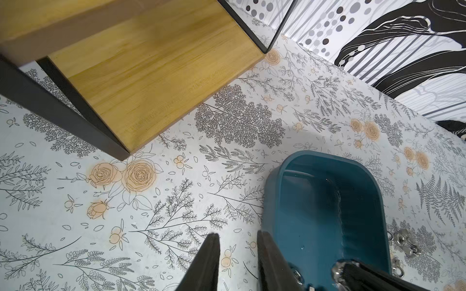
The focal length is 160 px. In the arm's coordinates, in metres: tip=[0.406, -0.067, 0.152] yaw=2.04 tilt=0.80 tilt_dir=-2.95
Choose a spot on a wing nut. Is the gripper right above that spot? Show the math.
Wing nut: pixel (337, 268)
Where the gripper would land: (208, 216)
Gap right in the picture: about 0.127 m
Gap up in the picture: about -0.044 m
Picture right, in the arm's axes = (cos(yaw), sin(yaw)) = (cos(2.04), sin(2.04)) = (-0.452, 0.892)
Picture up, in the arm's axes = (-sin(yaw), cos(yaw)) = (-0.892, -0.452)
Move = gap right * picture right + gap up * picture up = 0.127 * (-0.452, 0.892) + (-0.044) * (-0.892, -0.452) = (-0.018, 0.133) m
Target = tip + move = (0.406, -0.067) + (-0.018, 0.133) = (0.388, 0.066) m
Length of the move = sqrt((-0.018)^2 + 0.133^2) = 0.134 m
Lined up (within 0.02 m)? 0.134 >= 0.02, so no
